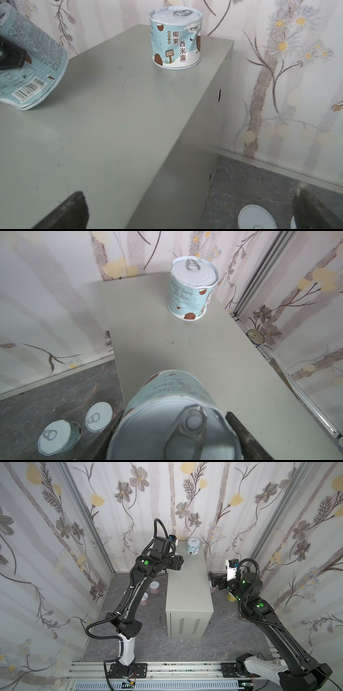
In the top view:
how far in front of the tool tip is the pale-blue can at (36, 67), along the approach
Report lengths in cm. About 11.6 cm
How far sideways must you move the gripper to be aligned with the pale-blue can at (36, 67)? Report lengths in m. 0.138 m left
